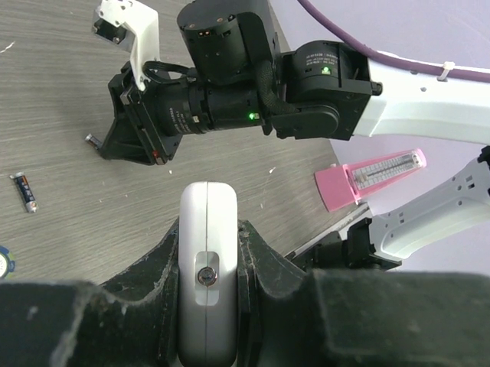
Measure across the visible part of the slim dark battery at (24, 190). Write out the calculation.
Real size ≈ 4.3 cm
Edges: (16, 173), (35, 212)
Apparent size = √((35 - 16)² + (212 - 173)²) = 43 px
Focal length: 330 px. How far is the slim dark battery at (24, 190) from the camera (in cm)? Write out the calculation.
Distance = focal length · real size / apparent size = 330 · 4.3 / 43 = 33.0 cm
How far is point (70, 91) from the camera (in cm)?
40.7
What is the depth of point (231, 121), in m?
0.31
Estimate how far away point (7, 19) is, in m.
0.38
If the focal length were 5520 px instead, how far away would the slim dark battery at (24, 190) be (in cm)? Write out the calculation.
Distance = focal length · real size / apparent size = 5520 · 4.3 / 43 = 552.0 cm
